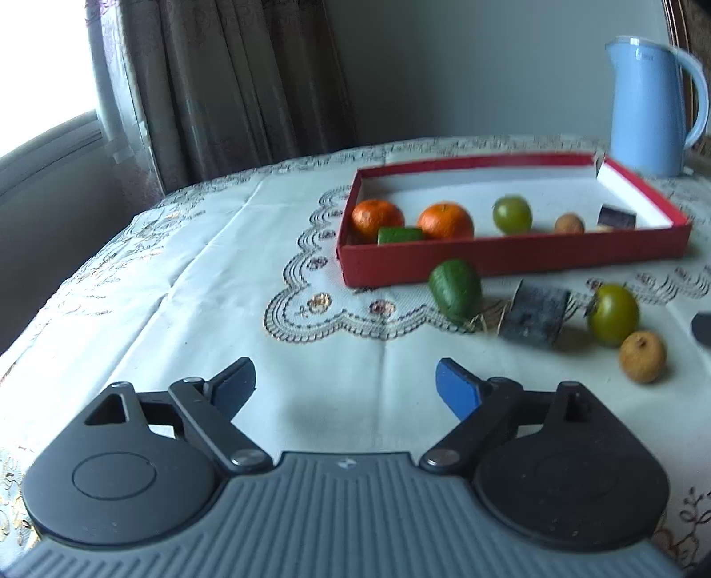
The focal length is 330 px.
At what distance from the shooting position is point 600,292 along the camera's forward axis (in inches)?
5.72

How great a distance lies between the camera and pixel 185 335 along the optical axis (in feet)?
0.749

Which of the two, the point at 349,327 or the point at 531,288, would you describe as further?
the point at 349,327

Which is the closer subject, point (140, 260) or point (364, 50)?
point (140, 260)

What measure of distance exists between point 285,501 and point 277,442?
0.107 meters

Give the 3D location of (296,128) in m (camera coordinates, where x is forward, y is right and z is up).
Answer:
(1.084, -0.180, 0.549)

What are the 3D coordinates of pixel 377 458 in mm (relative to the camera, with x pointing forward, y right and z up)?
(61, 6, -36)

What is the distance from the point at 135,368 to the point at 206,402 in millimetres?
168

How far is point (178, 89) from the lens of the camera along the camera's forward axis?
61.5 cm

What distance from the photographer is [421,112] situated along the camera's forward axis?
3.618ft

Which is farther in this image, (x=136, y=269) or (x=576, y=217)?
(x=136, y=269)

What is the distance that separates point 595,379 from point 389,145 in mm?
547

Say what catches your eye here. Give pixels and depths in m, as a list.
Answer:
- dark cut chunk (536, 318): 0.148 m
- green oval fruit (456, 291): 0.181 m

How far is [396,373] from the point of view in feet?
0.558

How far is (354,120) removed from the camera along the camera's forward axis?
4.098 ft

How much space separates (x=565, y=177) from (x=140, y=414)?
1.461 feet

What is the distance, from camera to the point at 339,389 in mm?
168

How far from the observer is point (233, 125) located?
785mm
